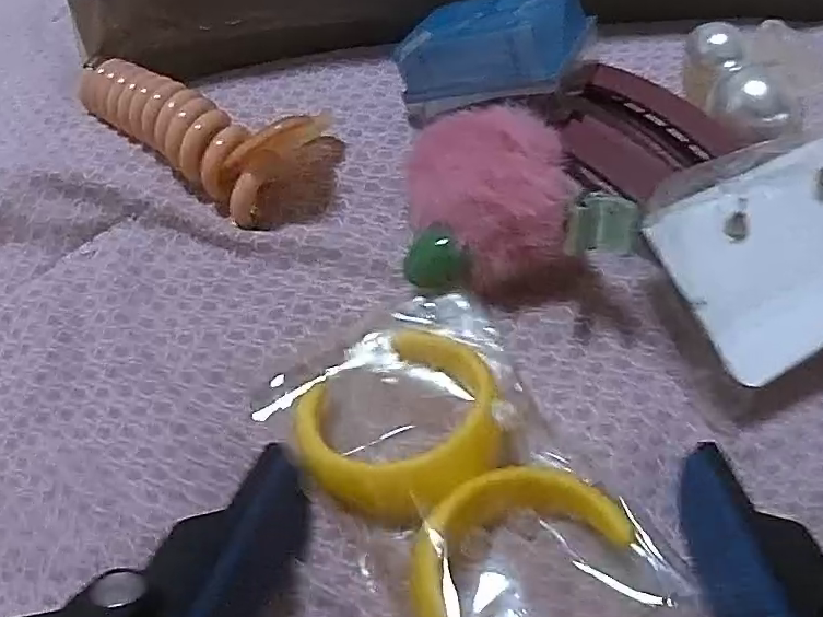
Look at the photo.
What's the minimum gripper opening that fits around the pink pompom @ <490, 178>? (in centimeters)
Looks like 3.2 centimetres.
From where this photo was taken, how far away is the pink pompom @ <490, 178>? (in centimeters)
About 12.8 centimetres from the camera.
